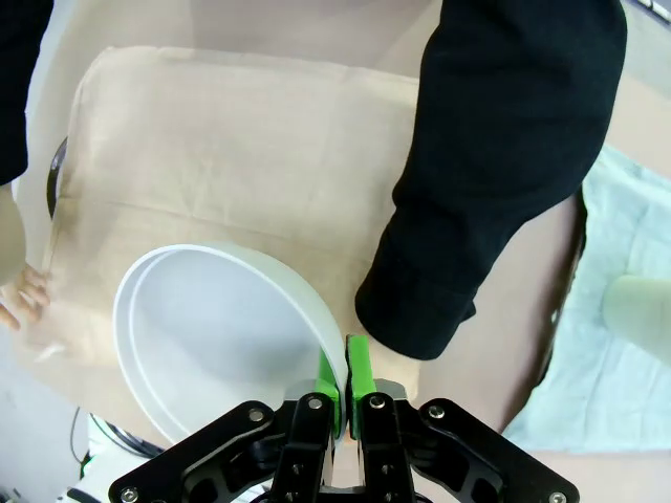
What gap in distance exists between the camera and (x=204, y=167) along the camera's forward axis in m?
0.364

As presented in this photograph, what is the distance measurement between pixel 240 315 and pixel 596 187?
14.06 inches

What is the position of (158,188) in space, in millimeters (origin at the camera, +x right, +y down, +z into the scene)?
(-193, -76, 369)

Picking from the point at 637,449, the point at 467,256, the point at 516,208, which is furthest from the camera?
the point at 637,449

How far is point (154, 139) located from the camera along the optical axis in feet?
1.196

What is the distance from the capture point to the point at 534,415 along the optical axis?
34.2 cm

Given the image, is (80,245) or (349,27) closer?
(349,27)

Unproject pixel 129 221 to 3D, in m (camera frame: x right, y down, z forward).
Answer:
(-0.233, -0.042, 0.375)

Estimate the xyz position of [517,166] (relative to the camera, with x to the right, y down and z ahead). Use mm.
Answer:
(96, -51, 188)

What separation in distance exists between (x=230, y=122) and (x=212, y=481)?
0.346 metres

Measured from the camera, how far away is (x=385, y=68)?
348 mm

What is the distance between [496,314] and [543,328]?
0.196 feet

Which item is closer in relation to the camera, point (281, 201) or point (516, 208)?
point (516, 208)

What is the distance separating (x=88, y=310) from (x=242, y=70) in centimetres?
33.5

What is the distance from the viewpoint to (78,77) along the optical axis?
1.207ft

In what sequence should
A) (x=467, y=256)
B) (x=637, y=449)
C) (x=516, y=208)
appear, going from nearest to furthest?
(x=516, y=208) → (x=467, y=256) → (x=637, y=449)

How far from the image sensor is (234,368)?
0.558 ft

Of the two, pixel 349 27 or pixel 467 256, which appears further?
pixel 349 27

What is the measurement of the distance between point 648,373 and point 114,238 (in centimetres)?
66.1

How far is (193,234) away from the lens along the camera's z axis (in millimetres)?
371

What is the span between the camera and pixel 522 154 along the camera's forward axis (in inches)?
7.22

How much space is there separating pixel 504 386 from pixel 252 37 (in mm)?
464

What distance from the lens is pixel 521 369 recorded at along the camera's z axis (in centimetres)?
36.8
